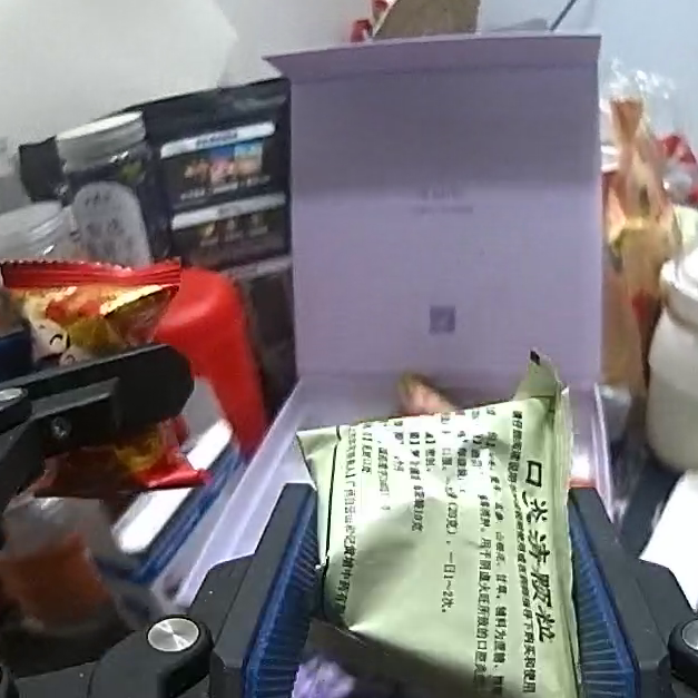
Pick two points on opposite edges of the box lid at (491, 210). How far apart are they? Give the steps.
Actual span ≈ 22.1 cm
Opposite edges: (292, 215), (600, 208)
Span in pixels = sqrt((600 - 292)^2 + (215 - 208)^2) = 308 px
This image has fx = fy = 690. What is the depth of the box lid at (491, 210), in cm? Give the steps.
Distance = focal length * actual span / span in pixels = 690 * 22.1 / 308 = 49.5 cm
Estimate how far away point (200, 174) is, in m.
0.478
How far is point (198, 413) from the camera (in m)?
0.407
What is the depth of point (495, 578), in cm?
10.1
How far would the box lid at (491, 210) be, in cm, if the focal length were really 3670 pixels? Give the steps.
Distance = focal length * actual span / span in pixels = 3670 * 22.1 / 308 = 263.3 cm
